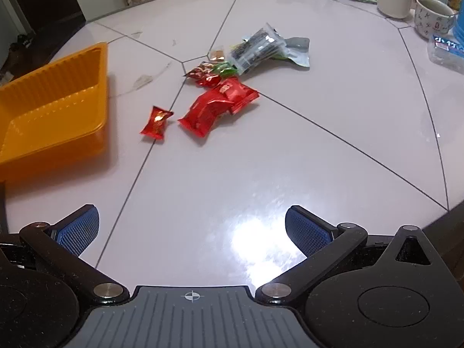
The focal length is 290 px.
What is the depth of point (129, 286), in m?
0.261
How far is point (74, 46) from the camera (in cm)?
63.0
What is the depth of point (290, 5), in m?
0.549
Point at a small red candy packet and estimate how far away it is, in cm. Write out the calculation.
Pixel: (155, 128)
Opposite edges: (151, 137), (162, 109)
Size in the image = sqrt((162 - 151)**2 + (137 - 109)**2) = 30 px
True size ~ 4.1 cm
Distance = focal length * true size / size in the image = 290 * 4.1 / 30 = 39.6 cm
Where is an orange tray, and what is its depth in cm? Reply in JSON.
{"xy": [46, 120], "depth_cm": 46.0}
